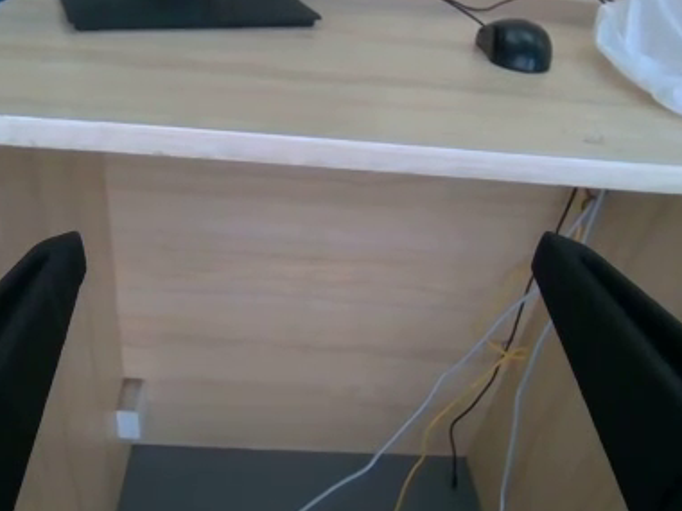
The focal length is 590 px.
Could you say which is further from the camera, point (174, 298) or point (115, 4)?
point (174, 298)

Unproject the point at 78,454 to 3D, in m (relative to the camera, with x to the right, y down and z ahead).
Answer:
(-0.376, 0.288, 0.797)

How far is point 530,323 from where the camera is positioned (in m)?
1.076

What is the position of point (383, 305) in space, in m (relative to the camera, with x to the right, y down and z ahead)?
(0.074, 0.090, 1.052)

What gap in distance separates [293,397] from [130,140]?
92.4 centimetres

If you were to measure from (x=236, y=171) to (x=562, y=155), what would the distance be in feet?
1.910

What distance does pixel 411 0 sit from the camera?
2.302ft

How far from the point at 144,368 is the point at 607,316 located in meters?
1.084

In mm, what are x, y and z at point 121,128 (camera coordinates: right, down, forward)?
(-121, -71, 316)

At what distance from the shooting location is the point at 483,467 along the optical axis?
1230mm

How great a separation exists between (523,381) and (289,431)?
0.481 meters

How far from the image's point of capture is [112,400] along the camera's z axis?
0.997 meters

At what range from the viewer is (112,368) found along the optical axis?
986mm

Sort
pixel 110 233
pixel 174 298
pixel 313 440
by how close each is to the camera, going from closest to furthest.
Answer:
pixel 110 233, pixel 174 298, pixel 313 440

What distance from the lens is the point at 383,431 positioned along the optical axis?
126.0cm

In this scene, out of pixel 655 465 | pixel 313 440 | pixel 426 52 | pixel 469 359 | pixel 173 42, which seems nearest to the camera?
pixel 655 465

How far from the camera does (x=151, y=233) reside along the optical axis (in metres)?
0.913

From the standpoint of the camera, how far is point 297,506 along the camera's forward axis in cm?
116.4

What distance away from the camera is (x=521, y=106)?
1.435ft

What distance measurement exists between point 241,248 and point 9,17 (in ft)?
1.743

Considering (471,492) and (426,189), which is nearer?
(426,189)

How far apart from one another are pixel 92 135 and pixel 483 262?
31.37 inches

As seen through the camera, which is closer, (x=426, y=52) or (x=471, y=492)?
(x=426, y=52)
